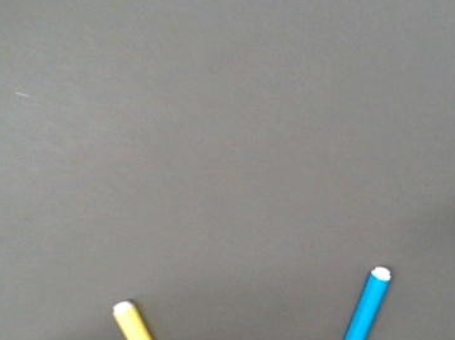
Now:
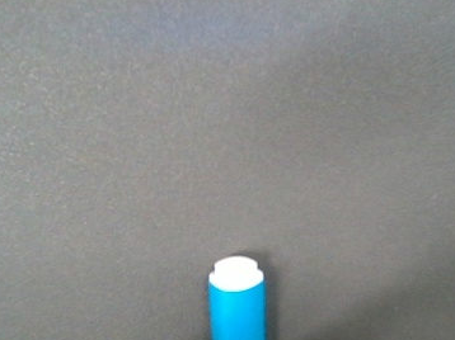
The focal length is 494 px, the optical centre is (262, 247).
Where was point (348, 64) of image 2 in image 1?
[398, 204]
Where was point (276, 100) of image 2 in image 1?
[371, 213]
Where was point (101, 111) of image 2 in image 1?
[312, 212]
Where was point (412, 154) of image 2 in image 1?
[418, 234]
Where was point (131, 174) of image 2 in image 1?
[318, 233]
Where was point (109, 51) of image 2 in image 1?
[318, 194]
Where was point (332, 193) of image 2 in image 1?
[388, 245]
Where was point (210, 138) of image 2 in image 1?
[347, 224]
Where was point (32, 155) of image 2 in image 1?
[286, 224]
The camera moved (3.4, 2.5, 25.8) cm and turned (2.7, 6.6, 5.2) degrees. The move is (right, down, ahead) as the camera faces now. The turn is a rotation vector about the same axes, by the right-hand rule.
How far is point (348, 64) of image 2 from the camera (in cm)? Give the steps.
In image 1: (398, 204)
Lens distortion: small
Without the rotation = (398, 204) rotated by (-2.7, -6.6, -5.2) degrees = (335, 219)
Disparity in y = 219 - 64 = 155 px
Pixels from centre = 219 - 247 = -28 px
Depth = (focal length * move down - pixels from centre * move ahead) / disparity = (494 * 2.5 - (-28) * 25.8) / 155 = (1235 - (-722.4)) / 155 = 1957.4 / 155 = 12.6 cm
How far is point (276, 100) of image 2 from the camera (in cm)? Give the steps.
In image 1: (371, 213)
Lens distortion: small
Without the rotation = (371, 213) rotated by (-2.7, -6.6, -5.2) degrees = (310, 230)
Disparity in y = 230 - 100 = 130 px
Pixels from centre = 230 - 247 = -17 px
Depth = (focal length * move down - pixels from centre * move ahead) / disparity = (494 * 2.5 - (-17) * 25.8) / 130 = (1235 - (-438.6)) / 130 = 1673.6 / 130 = 12.9 cm
